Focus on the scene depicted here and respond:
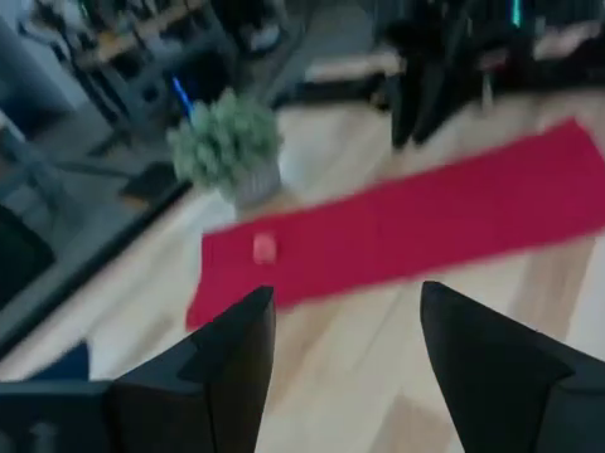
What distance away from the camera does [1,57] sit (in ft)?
12.76

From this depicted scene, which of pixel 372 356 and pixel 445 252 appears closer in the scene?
pixel 372 356

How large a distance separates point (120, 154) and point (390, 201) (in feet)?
11.83

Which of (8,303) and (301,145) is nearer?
(301,145)

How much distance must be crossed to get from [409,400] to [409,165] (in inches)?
12.17

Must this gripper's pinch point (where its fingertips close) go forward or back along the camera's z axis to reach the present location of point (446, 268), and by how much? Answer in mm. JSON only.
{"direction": "forward", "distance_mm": 265}

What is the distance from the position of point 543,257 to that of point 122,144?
12.860ft

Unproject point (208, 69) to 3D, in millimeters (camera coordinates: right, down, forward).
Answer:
(-786, -1313, 3427)

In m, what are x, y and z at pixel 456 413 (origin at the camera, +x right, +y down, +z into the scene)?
(0.032, 0.039, 0.085)

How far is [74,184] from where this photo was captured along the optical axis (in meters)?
3.43

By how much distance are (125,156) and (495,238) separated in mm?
3601

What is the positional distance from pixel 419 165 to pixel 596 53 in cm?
23.3

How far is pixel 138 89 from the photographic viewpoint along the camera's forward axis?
3.30 meters

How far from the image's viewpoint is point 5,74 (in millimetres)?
3984

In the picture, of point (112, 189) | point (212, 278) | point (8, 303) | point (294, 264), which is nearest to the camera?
point (294, 264)

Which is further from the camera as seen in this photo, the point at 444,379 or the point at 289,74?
the point at 289,74

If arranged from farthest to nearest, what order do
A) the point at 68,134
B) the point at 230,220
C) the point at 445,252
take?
the point at 68,134
the point at 230,220
the point at 445,252

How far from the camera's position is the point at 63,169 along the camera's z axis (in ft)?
12.50

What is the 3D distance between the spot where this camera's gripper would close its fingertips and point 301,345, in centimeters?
28.5

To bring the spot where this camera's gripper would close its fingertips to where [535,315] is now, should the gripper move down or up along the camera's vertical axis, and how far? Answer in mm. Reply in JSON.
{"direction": "down", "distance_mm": 49}

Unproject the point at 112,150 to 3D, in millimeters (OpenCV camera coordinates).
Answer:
(-1724, -692, 3719)

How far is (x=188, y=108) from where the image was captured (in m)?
3.45

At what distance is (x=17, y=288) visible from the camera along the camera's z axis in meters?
2.41

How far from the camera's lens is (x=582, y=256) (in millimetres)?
332

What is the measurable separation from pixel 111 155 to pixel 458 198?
376.6 cm

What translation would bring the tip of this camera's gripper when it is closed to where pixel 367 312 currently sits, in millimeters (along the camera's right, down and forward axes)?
(48, 60, 268)

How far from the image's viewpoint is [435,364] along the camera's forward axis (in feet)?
0.31
